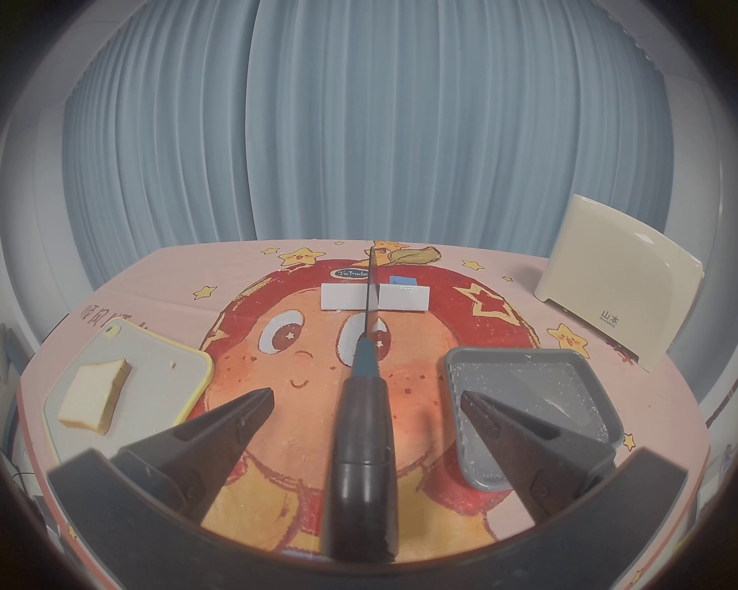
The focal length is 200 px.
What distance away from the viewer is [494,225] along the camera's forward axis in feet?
2.865

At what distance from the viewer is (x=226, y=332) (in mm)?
174

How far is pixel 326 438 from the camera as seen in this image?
0.344ft

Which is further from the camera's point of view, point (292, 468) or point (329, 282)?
point (329, 282)

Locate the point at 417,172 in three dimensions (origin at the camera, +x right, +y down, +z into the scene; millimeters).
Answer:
(203, -519, 747)

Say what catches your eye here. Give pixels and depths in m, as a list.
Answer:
- grey tray (514,354): 0.149 m
- knife (363,446): 0.054 m

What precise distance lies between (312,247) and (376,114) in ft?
2.271

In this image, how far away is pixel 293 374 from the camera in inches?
5.63

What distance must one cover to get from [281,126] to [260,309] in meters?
0.892

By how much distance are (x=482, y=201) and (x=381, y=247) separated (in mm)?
726

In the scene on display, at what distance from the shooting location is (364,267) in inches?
12.09

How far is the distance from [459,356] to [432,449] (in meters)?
0.076

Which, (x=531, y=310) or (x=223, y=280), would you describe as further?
(x=223, y=280)

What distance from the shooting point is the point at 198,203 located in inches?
31.89

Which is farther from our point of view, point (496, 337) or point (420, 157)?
point (420, 157)

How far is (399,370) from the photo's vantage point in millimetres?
150

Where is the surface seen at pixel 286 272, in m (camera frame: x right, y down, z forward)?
(-0.124, -0.035, 0.286)

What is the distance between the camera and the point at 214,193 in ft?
2.527
